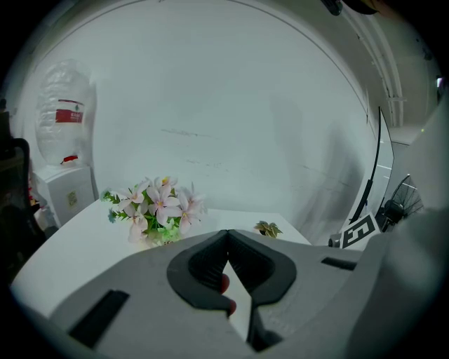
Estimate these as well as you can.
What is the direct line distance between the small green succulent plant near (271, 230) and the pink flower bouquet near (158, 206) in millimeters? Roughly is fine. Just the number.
323

